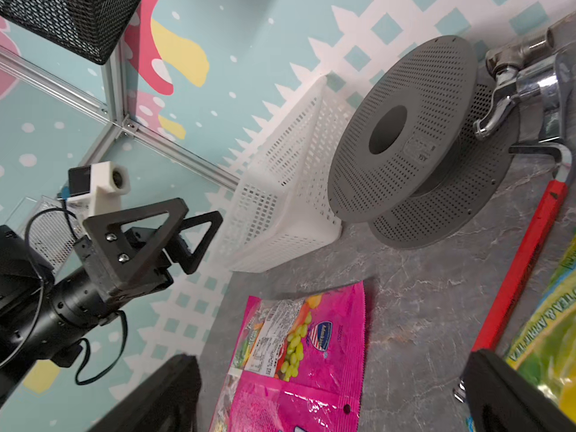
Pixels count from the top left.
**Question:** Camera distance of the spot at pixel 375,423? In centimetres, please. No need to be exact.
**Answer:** around 25 centimetres

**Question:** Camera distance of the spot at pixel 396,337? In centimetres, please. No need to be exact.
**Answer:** around 27 centimetres

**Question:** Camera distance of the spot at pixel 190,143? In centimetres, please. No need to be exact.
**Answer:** around 85 centimetres

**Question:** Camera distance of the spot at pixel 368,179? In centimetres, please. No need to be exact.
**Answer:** around 29 centimetres

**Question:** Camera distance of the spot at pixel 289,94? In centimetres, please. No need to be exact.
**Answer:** around 54 centimetres

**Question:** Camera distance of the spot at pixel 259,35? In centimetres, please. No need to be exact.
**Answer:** around 46 centimetres

